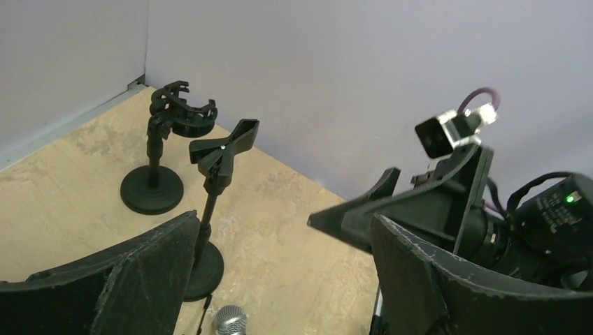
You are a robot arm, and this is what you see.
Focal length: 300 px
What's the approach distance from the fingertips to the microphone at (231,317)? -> Estimated 2.6 in.
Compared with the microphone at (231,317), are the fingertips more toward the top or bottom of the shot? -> The fingertips are nearer the top of the shot than the microphone at (231,317).
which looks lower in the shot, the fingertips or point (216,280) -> Point (216,280) is lower in the shot.
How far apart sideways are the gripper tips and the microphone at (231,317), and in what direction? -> It's 4.2 in left.
